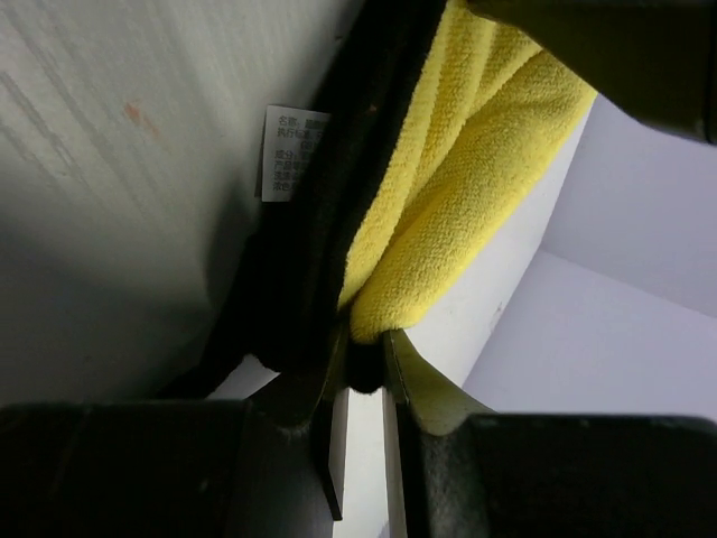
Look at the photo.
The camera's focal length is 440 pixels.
toward the white label seen at x=292, y=129, the camera-relative depth direction for the yellow towel seen at x=496, y=105: closer
The photo shows the yellow towel seen at x=496, y=105, relative to the white label seen at x=292, y=129, on the right.
